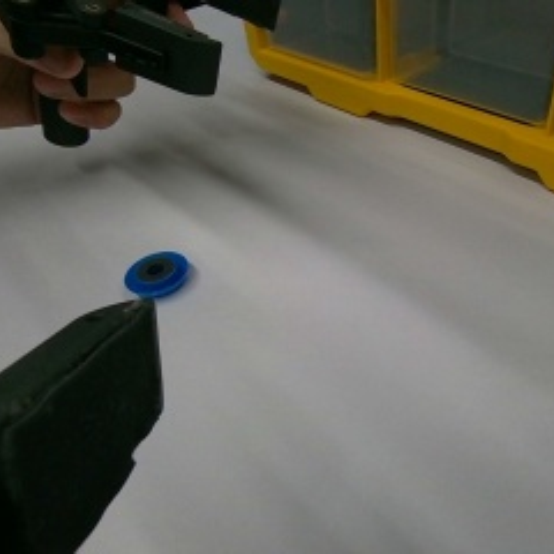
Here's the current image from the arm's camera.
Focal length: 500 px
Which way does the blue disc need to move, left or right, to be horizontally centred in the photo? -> right
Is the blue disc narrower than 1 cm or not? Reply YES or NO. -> NO
